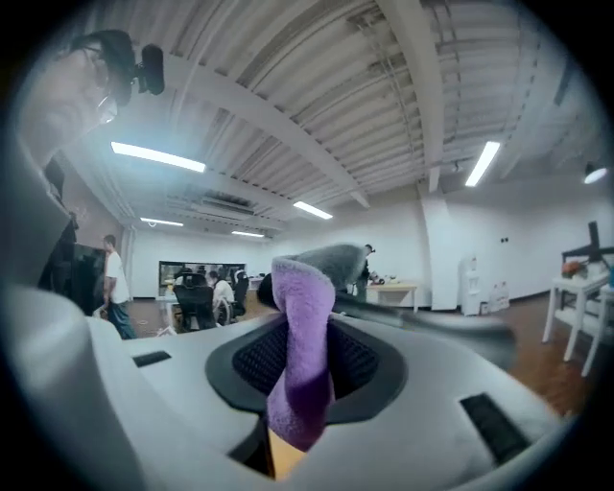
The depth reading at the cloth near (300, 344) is 0.08 m.
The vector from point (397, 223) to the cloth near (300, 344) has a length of 3.79 m.
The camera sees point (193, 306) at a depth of 1.34 m.
